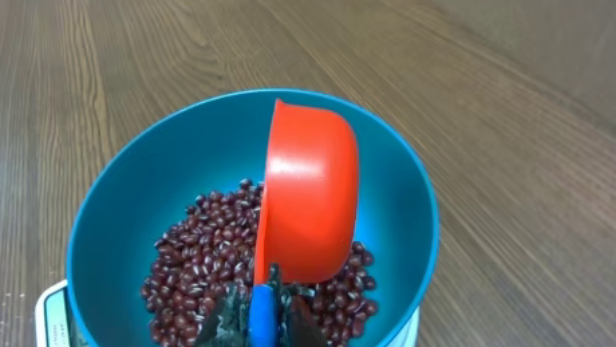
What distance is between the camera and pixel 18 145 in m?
0.39

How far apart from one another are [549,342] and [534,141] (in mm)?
162

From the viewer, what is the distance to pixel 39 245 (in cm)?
31.4

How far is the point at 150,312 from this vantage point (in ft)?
0.72

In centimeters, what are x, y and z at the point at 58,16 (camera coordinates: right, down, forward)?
(-33.8, -21.2, 55.4)

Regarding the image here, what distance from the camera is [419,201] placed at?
0.661 ft

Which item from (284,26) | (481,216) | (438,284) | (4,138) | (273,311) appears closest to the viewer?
(273,311)

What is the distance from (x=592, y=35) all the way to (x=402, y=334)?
0.28 m

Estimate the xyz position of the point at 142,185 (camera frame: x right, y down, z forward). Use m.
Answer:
(-0.093, 0.007, 0.237)

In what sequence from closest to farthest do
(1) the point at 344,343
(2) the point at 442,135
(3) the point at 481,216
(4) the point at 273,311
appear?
1. (4) the point at 273,311
2. (1) the point at 344,343
3. (3) the point at 481,216
4. (2) the point at 442,135

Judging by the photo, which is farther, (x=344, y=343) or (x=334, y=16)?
(x=334, y=16)

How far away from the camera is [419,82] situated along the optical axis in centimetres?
41.1

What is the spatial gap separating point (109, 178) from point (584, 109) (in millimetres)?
371

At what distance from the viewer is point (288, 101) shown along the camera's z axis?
0.25m

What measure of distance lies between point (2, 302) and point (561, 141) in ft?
1.41

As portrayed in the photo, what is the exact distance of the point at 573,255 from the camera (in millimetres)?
288

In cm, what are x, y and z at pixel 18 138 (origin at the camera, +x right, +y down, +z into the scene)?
(-27.9, -3.3, 39.5)

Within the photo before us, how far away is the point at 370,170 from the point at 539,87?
0.24 meters

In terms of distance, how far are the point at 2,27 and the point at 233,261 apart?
55.3cm

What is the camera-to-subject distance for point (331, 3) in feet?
1.70

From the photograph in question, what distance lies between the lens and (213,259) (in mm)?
229

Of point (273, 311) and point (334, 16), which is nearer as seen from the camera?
point (273, 311)

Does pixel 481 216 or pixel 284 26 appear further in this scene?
pixel 284 26
